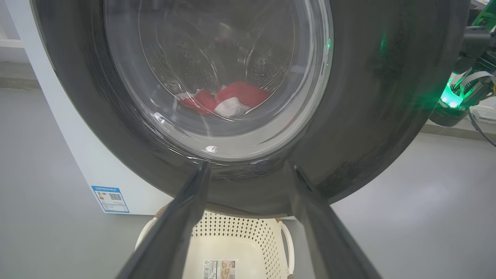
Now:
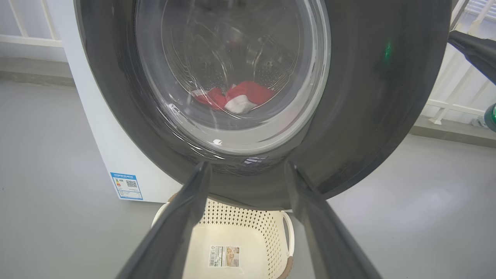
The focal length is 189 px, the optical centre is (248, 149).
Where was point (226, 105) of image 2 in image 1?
[216, 108]
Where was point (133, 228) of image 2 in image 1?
[120, 245]
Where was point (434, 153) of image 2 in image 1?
[432, 148]
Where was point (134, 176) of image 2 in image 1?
[117, 189]
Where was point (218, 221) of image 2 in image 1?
[212, 232]
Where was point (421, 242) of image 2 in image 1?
[424, 244]
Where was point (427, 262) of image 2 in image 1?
[432, 265]
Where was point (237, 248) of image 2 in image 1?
[233, 262]
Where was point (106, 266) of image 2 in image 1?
out of view
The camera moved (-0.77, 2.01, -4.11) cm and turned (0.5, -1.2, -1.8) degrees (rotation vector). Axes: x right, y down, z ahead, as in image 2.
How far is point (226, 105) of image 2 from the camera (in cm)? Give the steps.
Match in image 1: (216, 108)
Lens distortion: small
Without the rotation = (216, 108) rotated by (-0.5, 1.2, 1.8) degrees = (221, 109)
Parallax in x = 221 - 226 = -5 px, too small to triangulate
Depth ~ 48.0 cm
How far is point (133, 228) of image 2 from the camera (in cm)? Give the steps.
Match in image 1: (120, 245)
Lens distortion: small
Without the rotation = (120, 245) rotated by (-0.5, 1.2, 1.8) degrees = (122, 242)
Parallax in y = 242 - 228 = 14 px
Pixels from centre = 242 - 149 = 93 px
Depth = (focal length * move down - pixels from centre * move ahead) / parallax = (189 * 2.01 - 93 * (-4.11)) / 14 = (379.89 - (-382.23)) / 14 = 762.12 / 14 = 54.4 cm
